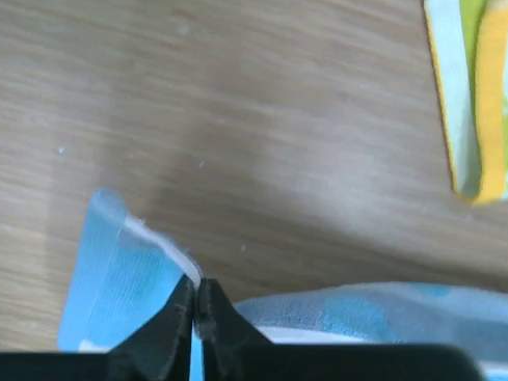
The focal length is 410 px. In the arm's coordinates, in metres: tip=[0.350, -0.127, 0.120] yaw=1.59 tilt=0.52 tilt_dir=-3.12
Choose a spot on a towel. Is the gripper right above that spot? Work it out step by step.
Towel: at (483, 29)
Spot straight below the gripper: (201, 202)
Error right in the image ≈ 0.145 m
Error up in the image ≈ 0.095 m
Image right, in the arm's axes = (cos(yaw), sin(yaw)) = (cos(1.59), sin(1.59)) = (-0.019, 1.000)
Image up, in the arm's axes = (-sin(yaw), cos(yaw)) = (-1.000, -0.019)
Move = error right · image right + error up · image up = 0.145 · (-0.019, 1.000) + 0.095 · (-1.000, -0.019) = (-0.098, 0.143) m
New position = tip + move = (0.350, -0.127) + (-0.098, 0.143) = (0.252, 0.016) m
Length of the move = √((-0.098)² + 0.143²) = 0.173 m
Lined up (within 0.02 m)? 0.173 ≥ 0.02, so no
